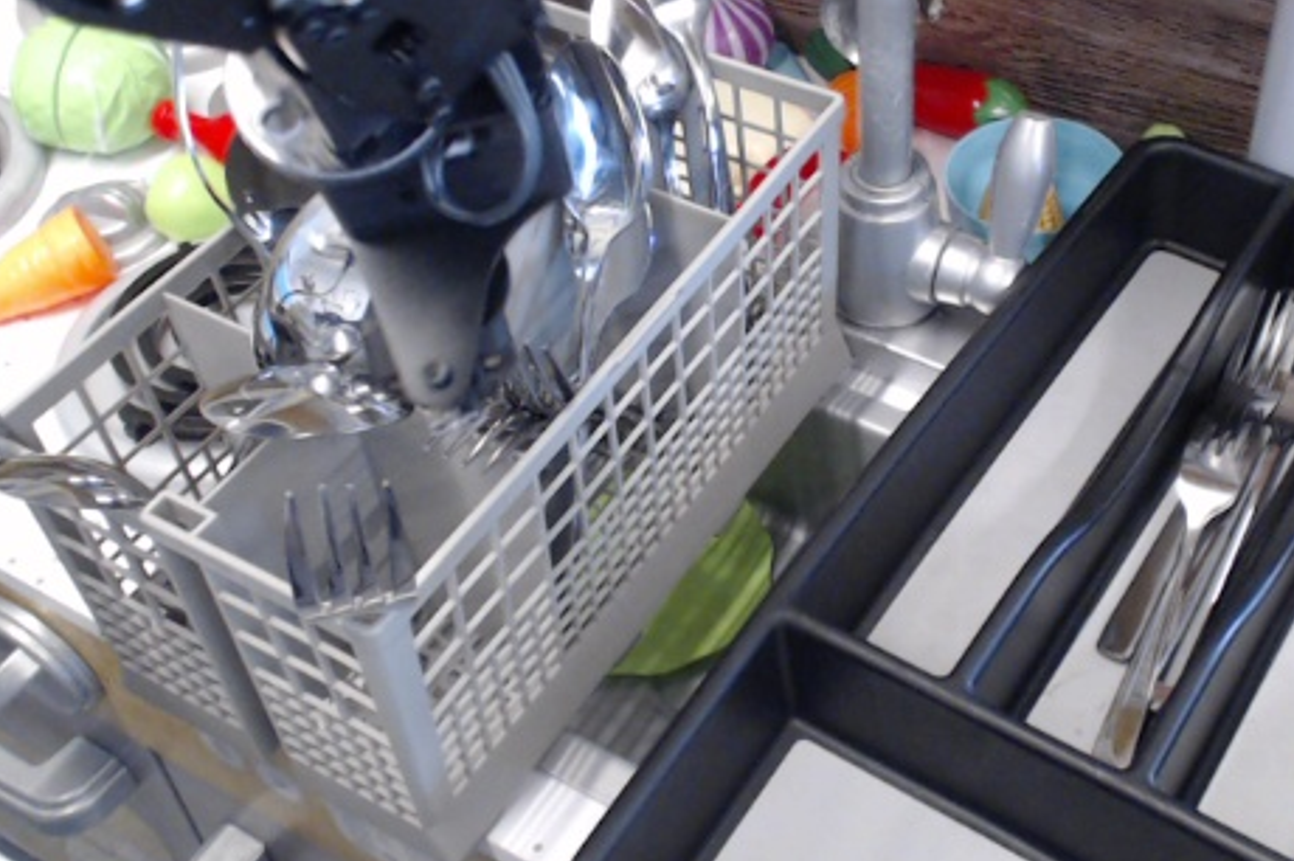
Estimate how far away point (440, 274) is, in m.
0.343
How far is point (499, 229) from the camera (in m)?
0.346
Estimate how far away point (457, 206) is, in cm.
34.2
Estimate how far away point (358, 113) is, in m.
0.289
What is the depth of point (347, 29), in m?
0.250
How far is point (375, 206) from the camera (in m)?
0.330
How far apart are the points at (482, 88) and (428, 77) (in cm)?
2.7
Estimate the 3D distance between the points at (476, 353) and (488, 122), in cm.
5.2
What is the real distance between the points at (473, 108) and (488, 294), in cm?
4.8
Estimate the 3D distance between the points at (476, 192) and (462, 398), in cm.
4.1
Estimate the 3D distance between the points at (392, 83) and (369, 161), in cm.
3.2
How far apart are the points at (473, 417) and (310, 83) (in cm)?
10.5
